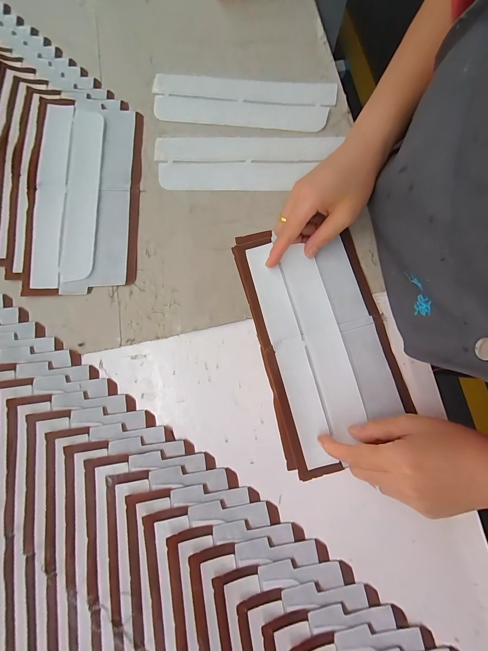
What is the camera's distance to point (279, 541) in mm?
264

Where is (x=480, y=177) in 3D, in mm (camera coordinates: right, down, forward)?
(127, -80, 139)

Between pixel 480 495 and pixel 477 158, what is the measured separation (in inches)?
8.85

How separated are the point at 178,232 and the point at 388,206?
0.706 ft

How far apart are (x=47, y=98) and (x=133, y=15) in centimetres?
16.8

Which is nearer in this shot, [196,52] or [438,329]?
[438,329]

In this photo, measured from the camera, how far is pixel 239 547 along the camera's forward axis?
0.261 m

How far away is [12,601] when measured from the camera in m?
0.259

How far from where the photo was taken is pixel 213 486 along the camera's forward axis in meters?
0.272

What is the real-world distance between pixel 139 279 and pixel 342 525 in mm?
321

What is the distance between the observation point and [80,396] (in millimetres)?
284

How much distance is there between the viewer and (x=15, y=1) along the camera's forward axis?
0.351 meters

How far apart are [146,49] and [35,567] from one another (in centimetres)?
59.1

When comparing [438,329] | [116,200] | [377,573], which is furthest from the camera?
[116,200]

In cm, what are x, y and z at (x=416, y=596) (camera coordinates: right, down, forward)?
(15.4, 24.0, 25.6)

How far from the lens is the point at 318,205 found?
0.773 feet

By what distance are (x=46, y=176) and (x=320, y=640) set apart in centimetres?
53.9

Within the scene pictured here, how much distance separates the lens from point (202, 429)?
0.922ft

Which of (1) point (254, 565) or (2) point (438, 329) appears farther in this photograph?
(1) point (254, 565)

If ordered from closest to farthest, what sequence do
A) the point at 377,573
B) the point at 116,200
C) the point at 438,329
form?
the point at 438,329, the point at 377,573, the point at 116,200

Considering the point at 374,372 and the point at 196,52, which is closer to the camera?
the point at 374,372

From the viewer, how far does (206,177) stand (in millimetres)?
312

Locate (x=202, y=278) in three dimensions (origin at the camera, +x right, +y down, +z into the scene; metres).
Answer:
(-0.046, -0.055, 0.297)
